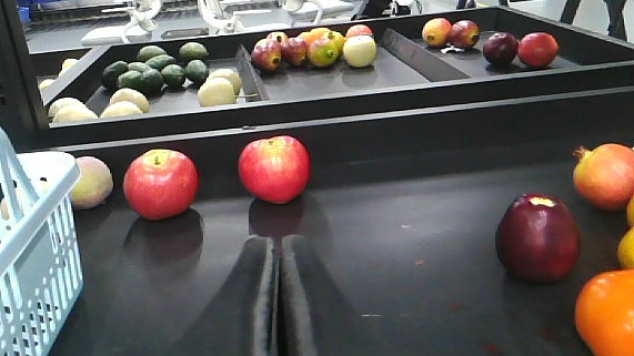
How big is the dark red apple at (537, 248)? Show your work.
True size ~ 8.4 cm
Endpoints: (537, 194), (537, 282)
Apparent size = 282 - 194 = 88 px
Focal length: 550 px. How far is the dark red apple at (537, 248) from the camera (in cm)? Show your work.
Distance from the camera = focal length * true size / apparent size = 550 * 8.4 / 88 = 52.5 cm
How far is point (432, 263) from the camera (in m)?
0.597
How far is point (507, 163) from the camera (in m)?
0.814
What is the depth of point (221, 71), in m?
1.162
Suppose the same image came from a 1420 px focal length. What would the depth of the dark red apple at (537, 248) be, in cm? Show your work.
Distance from the camera = focal length * true size / apparent size = 1420 * 8.4 / 88 = 135.5 cm
